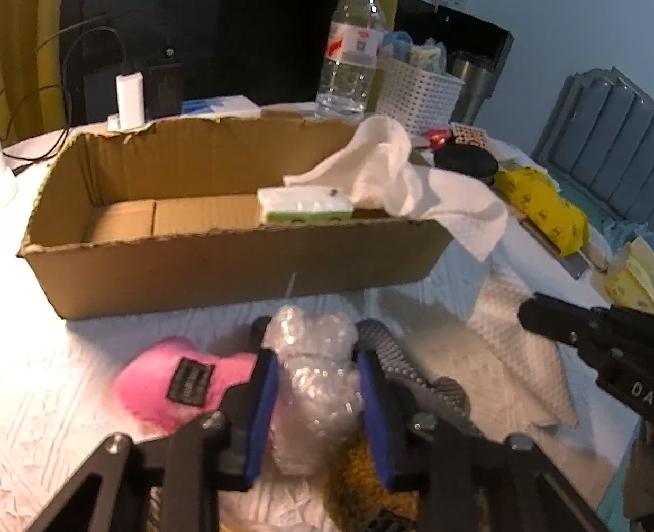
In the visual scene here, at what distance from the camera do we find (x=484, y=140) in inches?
17.18

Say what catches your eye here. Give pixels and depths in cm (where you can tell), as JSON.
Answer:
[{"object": "tissue pack", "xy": [305, 204], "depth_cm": 16.0}, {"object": "pink plush", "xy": [181, 388], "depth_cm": 11.4}, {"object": "cardboard box", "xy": [234, 271], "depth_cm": 16.0}, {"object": "white cloth", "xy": [387, 175]}, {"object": "yellow packet", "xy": [546, 207], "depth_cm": 33.1}, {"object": "water bottle", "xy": [353, 48]}]

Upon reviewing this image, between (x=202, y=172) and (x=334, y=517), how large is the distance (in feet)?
0.80

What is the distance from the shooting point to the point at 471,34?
51.54 inches

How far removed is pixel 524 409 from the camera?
6.92 inches

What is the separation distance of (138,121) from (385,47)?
382mm

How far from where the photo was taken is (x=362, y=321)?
19.0cm

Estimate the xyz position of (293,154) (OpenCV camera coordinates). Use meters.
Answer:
(-0.027, -0.092, 0.257)

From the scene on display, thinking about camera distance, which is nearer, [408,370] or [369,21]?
[408,370]

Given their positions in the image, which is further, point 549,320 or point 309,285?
point 309,285

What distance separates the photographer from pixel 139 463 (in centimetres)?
6.1

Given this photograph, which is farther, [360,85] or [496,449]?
[360,85]

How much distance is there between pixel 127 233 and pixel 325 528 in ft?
0.73

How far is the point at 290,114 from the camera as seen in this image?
9.34 inches

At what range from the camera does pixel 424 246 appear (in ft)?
0.65

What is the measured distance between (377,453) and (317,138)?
237 millimetres

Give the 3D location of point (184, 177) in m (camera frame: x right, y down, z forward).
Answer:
(-0.112, -0.071, 0.233)

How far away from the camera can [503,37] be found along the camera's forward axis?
1.21 metres
